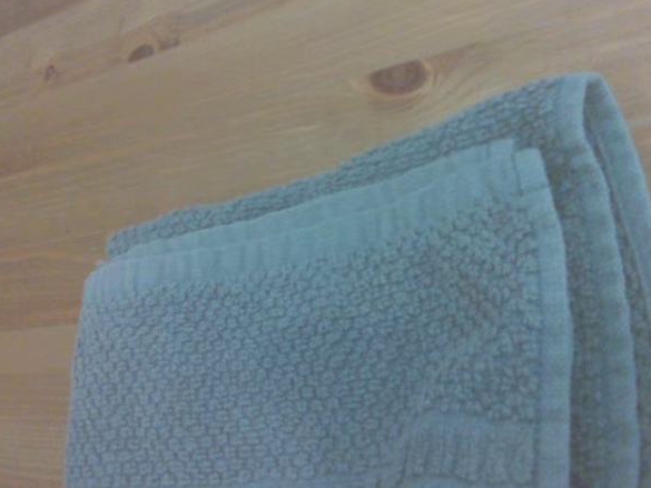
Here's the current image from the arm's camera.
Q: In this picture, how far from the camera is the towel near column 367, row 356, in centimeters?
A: About 22.2 centimeters from the camera.
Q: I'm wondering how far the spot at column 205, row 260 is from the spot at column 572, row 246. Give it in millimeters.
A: approx 135 millimeters
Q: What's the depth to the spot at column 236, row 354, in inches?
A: 9.7 inches or so.
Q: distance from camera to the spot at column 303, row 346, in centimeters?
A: Estimated at 23.3 centimeters.
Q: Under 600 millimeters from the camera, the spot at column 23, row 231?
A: yes
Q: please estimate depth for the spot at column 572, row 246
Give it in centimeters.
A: Estimated at 19.8 centimeters.
